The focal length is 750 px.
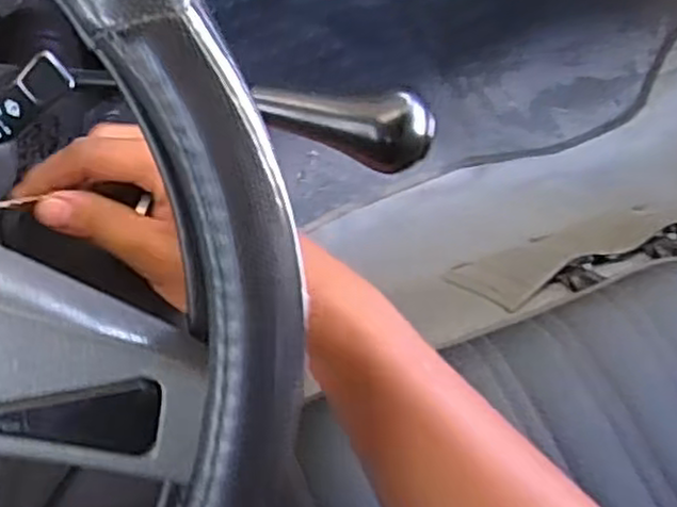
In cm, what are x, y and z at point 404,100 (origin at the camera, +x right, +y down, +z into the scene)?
(2.6, -6.6, 32.5)

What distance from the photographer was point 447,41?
1099 millimetres

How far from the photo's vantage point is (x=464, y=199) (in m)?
0.89

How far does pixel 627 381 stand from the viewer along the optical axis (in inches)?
21.65

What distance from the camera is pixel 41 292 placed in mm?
251

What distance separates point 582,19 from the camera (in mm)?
1094

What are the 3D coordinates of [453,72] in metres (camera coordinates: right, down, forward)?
(0.145, -0.243, 1.021)

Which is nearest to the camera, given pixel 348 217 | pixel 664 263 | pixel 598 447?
pixel 598 447

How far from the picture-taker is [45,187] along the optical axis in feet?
1.10

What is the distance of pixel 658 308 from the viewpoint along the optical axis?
56.7 centimetres

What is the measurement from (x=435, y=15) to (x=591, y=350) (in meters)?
0.66

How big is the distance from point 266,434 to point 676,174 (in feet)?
2.72

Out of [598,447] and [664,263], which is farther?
[664,263]

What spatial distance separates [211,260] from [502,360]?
14.30 inches

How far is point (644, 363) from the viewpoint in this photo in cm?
55.6

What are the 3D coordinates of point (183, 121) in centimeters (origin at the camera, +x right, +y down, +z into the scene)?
(-4.5, -3.8, 20.9)

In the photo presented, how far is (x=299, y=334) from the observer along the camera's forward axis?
24.7 centimetres

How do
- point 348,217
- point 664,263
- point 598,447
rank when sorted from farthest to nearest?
point 348,217
point 664,263
point 598,447

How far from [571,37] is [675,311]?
63.1 centimetres

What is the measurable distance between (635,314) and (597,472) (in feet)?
0.35

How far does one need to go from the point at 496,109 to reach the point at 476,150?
0.284 ft
